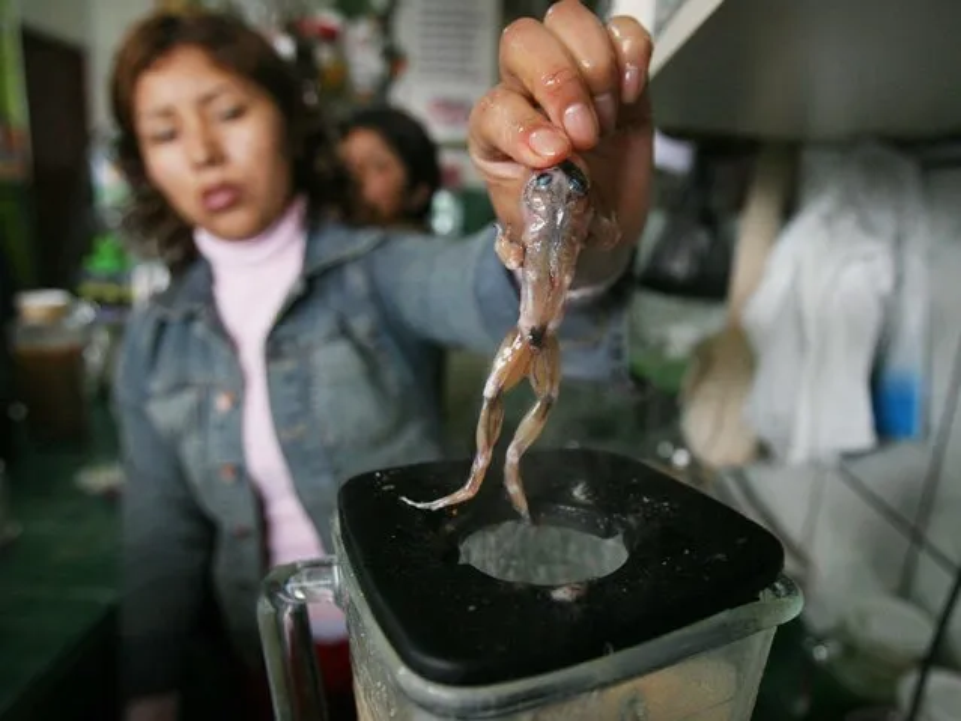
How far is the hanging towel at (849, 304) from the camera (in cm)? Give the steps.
Endpoints: (835, 150), (835, 457)
Physical size ≈ 28.9 cm
Size in pixels = 457 - 150 = 307 px
Focal length ≈ 730 px
Distance from the camera = focal length * physical size / size in pixels = 730 * 28.9 / 307 = 68.7 cm
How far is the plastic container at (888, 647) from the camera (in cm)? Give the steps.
Endpoints: (905, 600), (852, 692)
Physical size ≈ 9.3 cm
Size in pixels = sqrt((905 - 852)^2 + (692 - 600)^2) = 106 px
Distance from the camera = focal length * physical size / size in pixels = 730 * 9.3 / 106 = 64.0 cm
